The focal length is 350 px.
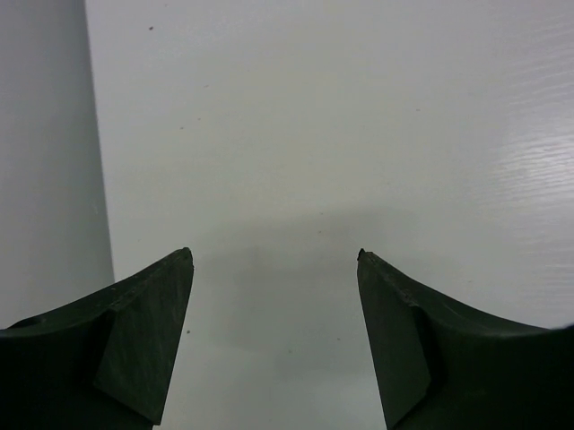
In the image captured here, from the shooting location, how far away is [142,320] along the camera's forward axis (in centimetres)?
10.0

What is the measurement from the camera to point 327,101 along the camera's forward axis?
0.23 m

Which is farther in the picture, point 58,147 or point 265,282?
point 58,147

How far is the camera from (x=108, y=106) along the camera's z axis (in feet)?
1.04

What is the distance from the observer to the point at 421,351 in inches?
3.04

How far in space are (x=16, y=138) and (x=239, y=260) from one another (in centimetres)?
26.2

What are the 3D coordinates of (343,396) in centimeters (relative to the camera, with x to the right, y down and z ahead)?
(3.5, 11.8, 22.7)

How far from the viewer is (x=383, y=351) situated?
109 mm

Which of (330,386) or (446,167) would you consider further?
(330,386)

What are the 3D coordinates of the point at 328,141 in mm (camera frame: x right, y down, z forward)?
(25, -48, 229)

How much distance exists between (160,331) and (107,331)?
1.36 inches

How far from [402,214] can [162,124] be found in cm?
20.5

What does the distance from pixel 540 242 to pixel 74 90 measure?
1.458 ft

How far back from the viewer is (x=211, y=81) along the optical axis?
269 millimetres

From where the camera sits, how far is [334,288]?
0.751 ft

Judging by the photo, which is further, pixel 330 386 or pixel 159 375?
pixel 330 386

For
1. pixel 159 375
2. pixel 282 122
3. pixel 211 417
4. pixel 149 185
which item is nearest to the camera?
pixel 159 375

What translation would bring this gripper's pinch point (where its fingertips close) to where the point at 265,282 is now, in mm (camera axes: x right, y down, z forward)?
(-11, 30, 102)

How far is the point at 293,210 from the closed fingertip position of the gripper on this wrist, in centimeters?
9.4

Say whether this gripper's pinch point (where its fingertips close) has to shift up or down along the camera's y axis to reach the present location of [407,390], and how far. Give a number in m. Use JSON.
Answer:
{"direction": "down", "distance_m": 0.025}

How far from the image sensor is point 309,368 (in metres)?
0.24

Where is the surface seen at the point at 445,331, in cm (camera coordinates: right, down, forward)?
(2.9, 2.2, 6.6)

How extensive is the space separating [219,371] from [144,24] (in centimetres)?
29.3

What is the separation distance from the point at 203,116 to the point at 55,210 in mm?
209

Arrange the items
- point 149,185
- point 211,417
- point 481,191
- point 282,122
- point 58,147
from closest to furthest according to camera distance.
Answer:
1. point 481,191
2. point 282,122
3. point 211,417
4. point 149,185
5. point 58,147

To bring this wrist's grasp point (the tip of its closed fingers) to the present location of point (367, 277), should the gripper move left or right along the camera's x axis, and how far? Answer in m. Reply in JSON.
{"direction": "right", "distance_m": 0.035}

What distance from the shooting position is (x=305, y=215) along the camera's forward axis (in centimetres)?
23.7
